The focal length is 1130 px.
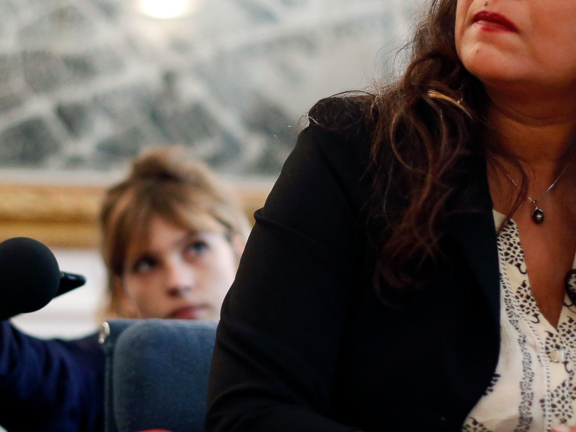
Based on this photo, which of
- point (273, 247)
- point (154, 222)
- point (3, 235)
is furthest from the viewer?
point (3, 235)

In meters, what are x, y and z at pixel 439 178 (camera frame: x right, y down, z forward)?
(0.17, -0.04, 1.29)

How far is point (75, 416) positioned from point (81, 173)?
111 cm

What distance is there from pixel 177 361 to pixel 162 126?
1344 mm

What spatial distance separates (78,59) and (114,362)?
1.37m

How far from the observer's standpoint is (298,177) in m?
1.28

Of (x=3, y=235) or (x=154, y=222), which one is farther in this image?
(x=3, y=235)

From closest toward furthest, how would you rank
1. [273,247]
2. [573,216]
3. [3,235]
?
[273,247], [573,216], [3,235]

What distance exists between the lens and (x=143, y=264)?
7.16ft

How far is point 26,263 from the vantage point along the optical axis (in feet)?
4.10

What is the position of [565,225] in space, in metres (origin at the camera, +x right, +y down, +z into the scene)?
(0.34, 0.01, 1.41)

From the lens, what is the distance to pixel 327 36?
116 inches

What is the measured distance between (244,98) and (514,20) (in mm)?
1592

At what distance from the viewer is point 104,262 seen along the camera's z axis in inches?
90.1

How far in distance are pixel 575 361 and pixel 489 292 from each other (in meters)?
0.14

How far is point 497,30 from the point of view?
1.35m

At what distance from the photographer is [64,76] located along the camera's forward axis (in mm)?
2796

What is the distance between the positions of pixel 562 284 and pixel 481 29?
1.03ft

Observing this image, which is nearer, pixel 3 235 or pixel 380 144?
pixel 380 144

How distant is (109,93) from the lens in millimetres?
2823

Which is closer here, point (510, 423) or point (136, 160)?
point (510, 423)

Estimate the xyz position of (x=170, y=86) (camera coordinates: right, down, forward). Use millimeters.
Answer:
(-297, -328, 2854)

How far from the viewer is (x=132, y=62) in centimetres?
284
